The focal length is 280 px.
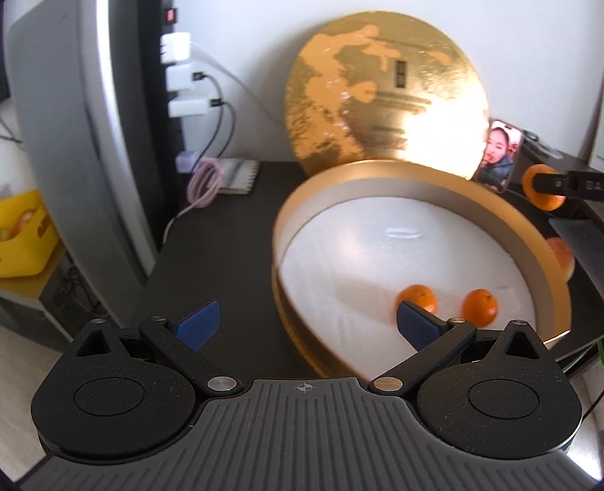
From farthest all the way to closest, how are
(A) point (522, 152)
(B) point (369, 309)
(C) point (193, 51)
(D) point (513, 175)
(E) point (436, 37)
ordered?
(D) point (513, 175) > (A) point (522, 152) > (C) point (193, 51) > (E) point (436, 37) > (B) point (369, 309)

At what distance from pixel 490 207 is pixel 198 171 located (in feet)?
1.623

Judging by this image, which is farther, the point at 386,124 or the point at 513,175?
the point at 513,175

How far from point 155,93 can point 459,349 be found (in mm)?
482

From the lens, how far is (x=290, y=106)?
1.334 feet

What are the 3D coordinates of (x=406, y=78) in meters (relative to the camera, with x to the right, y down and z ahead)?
(0.159, -0.259, 0.390)

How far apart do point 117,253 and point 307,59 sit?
466mm

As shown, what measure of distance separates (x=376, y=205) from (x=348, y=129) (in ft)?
0.422

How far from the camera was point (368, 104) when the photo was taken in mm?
408

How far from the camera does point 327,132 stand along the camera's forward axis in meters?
0.424

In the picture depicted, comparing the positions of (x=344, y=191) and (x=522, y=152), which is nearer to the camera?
(x=344, y=191)

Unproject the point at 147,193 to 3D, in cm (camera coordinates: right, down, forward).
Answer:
(-27.4, -7.4, 42.2)

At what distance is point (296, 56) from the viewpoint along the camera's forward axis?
1.426 feet

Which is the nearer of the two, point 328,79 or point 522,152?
point 328,79

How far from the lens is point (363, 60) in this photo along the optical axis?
0.379 m

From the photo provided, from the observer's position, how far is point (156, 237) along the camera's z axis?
46.0 centimetres

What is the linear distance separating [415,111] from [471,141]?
0.123 meters

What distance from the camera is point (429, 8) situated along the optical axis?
1.180 ft

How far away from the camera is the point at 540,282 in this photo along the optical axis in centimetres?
29.1

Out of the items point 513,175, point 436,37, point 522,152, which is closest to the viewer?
point 436,37

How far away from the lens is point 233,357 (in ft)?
0.874

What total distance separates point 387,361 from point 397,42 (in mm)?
460

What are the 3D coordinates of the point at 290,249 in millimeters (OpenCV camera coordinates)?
(-23, 15, 359)
